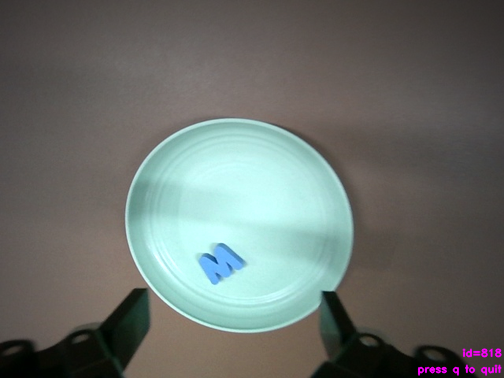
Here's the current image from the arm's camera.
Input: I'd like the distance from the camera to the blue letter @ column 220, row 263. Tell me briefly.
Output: I'd say 29.3 centimetres.
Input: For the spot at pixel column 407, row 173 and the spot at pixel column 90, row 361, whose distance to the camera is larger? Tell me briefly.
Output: Probably the spot at pixel column 407, row 173.
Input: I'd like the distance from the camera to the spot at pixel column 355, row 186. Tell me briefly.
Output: That's 26.9 centimetres.
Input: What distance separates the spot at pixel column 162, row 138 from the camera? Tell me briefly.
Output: Depth: 27.7 centimetres.
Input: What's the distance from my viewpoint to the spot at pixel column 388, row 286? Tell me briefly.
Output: Somewhere near 29.2 centimetres.
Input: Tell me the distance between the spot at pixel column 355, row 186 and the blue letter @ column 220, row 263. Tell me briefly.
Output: Roughly 14.4 centimetres in a straight line.
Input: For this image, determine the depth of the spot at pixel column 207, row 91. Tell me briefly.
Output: Roughly 26.1 centimetres from the viewpoint.
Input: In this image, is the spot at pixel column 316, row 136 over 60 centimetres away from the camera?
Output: nope
